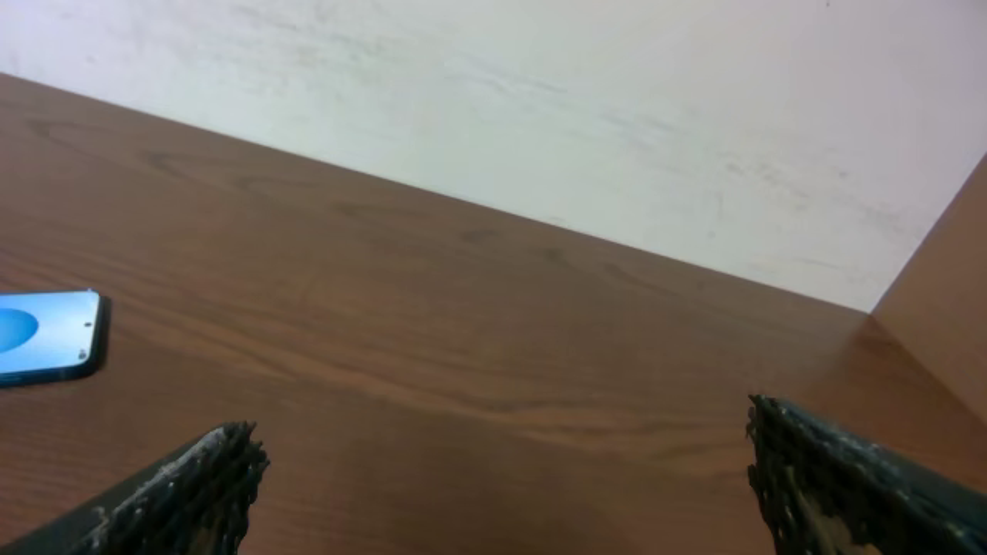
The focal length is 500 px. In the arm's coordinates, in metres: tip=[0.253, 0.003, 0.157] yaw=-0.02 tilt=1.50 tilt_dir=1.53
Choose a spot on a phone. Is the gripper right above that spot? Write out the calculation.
Phone: pixel (53, 322)
Spot straight below the gripper: below the image
Error right in the image ≈ -0.217 m
Error up in the image ≈ 0.166 m
Image right, in the arm's axes = (cos(yaw), sin(yaw)) = (cos(-0.02), sin(-0.02)) = (1.000, -0.020)
Image up, in the arm's axes = (-sin(yaw), cos(yaw)) = (0.020, 1.000)
Move = error right · image right + error up · image up = -0.217 · (1.000, -0.020) + 0.166 · (0.020, 1.000) = (-0.214, 0.170) m
Goal = tip + move = (0.253, 0.003) + (-0.214, 0.170) = (0.039, 0.173) m
Length of the move = √((-0.214)² + 0.170²) = 0.273 m
Lined up (within 0.02 m)? 0.273 ≥ 0.02, so no
